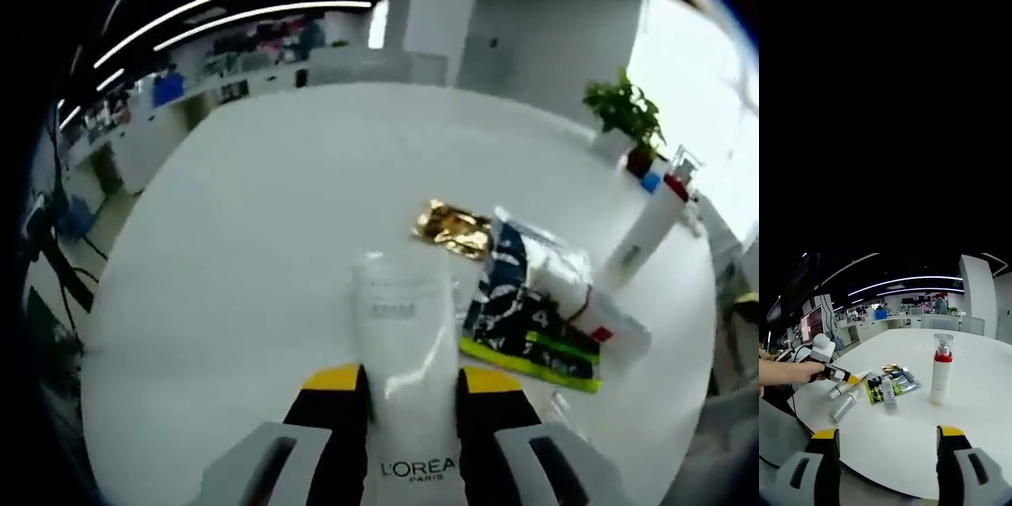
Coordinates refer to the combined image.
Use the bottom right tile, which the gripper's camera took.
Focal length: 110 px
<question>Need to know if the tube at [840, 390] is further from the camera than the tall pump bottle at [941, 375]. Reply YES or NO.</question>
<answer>YES</answer>
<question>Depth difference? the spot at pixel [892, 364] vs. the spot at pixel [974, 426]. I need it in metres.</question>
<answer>0.292 m</answer>
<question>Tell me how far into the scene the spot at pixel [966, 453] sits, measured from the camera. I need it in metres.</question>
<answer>0.048 m</answer>
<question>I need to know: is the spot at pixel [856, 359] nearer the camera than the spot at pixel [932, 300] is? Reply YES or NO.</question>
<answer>YES</answer>
